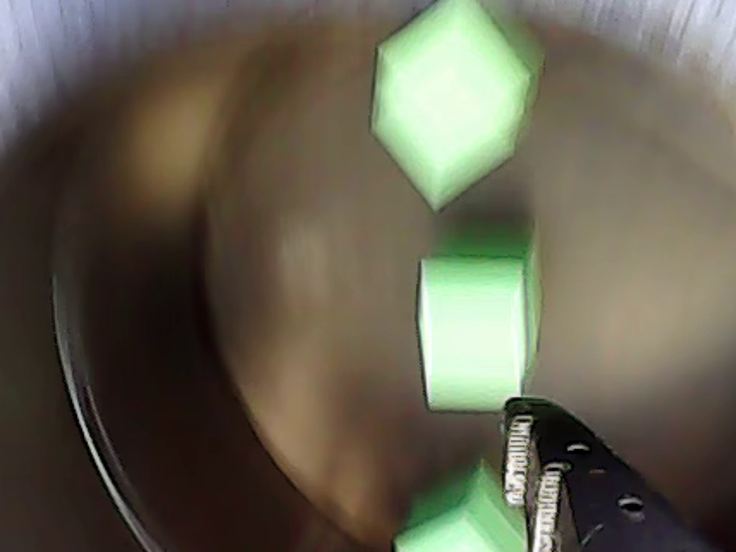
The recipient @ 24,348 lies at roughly 0.225 m from the camera.
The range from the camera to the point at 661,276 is 0.227 m.
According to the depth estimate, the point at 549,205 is 0.231 m from the camera.
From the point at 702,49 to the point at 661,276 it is 0.059 m.
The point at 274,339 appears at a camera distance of 0.272 m.
